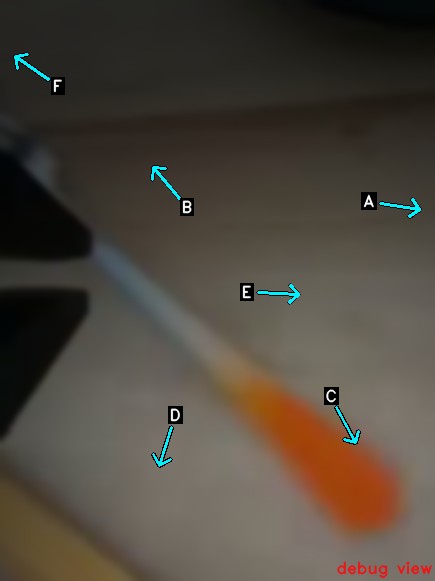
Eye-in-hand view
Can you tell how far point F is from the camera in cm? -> 20.2 cm.
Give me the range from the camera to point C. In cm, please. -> 16.2 cm.
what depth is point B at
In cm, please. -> 18.4 cm.
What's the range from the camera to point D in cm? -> 17.0 cm.
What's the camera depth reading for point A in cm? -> 16.7 cm.
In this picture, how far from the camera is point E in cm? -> 17.0 cm.
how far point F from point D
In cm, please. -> 13.0 cm.
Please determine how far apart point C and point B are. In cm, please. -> 8.7 cm.
